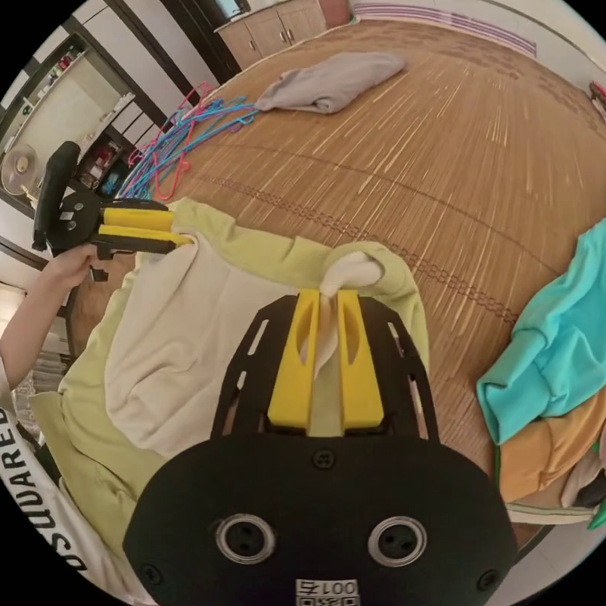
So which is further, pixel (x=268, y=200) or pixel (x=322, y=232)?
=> Pixel (x=268, y=200)
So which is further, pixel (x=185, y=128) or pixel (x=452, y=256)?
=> Pixel (x=185, y=128)
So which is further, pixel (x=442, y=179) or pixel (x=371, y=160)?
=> Pixel (x=371, y=160)
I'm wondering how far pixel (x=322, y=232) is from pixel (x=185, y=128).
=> 684 millimetres
